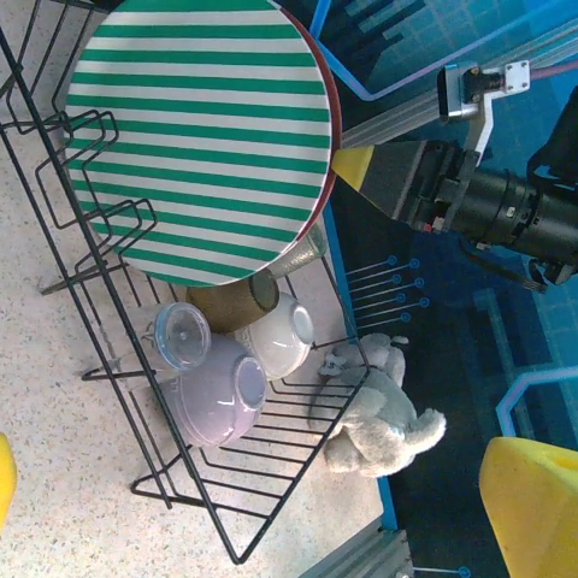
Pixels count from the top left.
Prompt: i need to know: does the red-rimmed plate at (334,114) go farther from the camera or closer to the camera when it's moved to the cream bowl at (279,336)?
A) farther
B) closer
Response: A

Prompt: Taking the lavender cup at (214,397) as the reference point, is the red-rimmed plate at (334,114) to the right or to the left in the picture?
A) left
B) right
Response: B

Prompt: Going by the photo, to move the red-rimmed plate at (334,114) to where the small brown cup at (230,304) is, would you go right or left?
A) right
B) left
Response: B

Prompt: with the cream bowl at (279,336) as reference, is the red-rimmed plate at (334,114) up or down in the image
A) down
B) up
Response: B

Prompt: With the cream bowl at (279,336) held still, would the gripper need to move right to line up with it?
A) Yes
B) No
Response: A

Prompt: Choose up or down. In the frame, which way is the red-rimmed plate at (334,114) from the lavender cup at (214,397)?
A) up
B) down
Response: A

